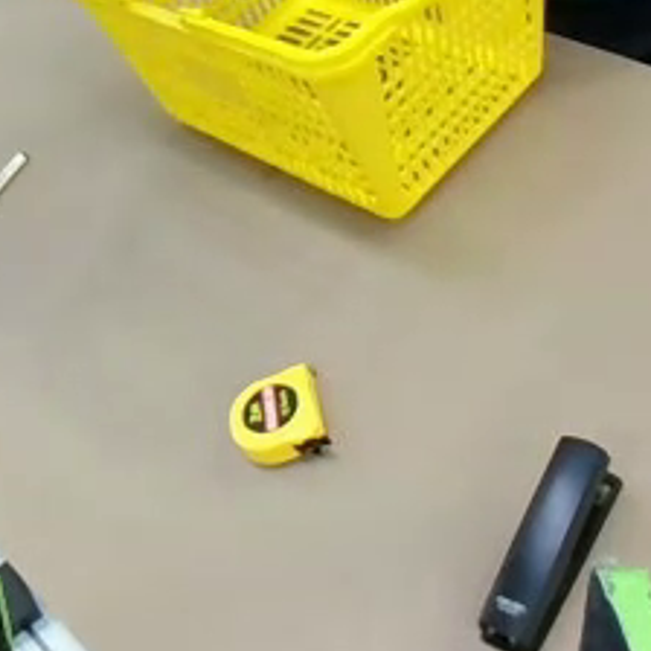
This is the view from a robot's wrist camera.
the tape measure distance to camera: 66.5 cm
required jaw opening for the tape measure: 6.2 cm
